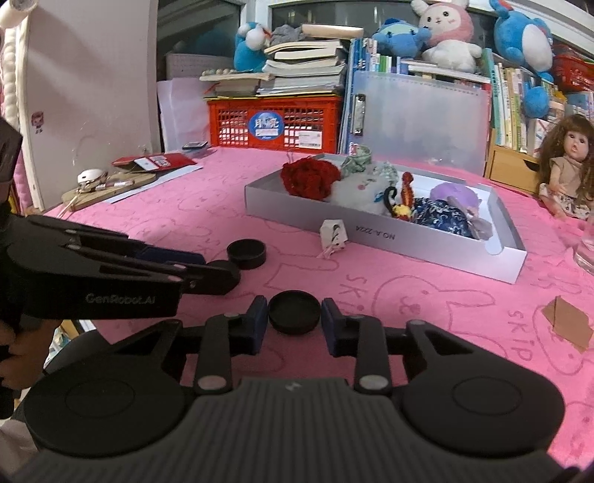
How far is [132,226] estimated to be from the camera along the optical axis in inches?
11.57

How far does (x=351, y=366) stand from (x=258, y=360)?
0.053 m

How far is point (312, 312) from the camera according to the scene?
0.513 feet

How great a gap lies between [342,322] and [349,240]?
172mm

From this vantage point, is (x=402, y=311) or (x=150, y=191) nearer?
(x=402, y=311)

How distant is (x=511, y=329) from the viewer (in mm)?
151

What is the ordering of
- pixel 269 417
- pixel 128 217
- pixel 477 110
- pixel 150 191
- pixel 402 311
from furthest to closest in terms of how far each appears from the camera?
pixel 477 110
pixel 150 191
pixel 128 217
pixel 402 311
pixel 269 417

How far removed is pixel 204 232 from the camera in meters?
0.281

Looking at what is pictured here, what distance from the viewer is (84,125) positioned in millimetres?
404

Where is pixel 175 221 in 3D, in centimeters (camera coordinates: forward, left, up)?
(30.5, 13.9, 1.7)

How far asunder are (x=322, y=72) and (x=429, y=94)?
0.252 m

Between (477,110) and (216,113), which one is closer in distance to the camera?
(477,110)

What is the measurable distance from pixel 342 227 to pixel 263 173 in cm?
27.8

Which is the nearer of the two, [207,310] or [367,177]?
[207,310]

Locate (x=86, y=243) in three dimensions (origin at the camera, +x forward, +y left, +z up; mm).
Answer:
(145, 136, -5)

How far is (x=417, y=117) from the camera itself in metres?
0.539

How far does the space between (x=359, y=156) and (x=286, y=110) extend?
364mm

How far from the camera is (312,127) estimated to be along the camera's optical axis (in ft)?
2.079

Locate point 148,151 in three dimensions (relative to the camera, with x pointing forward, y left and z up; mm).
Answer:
(581, 350, 206)

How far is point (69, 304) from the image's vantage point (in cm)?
7.7

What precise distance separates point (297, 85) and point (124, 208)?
47.8cm

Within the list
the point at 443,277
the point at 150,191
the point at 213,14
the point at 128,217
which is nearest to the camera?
the point at 443,277

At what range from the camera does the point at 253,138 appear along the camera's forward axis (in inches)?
28.15
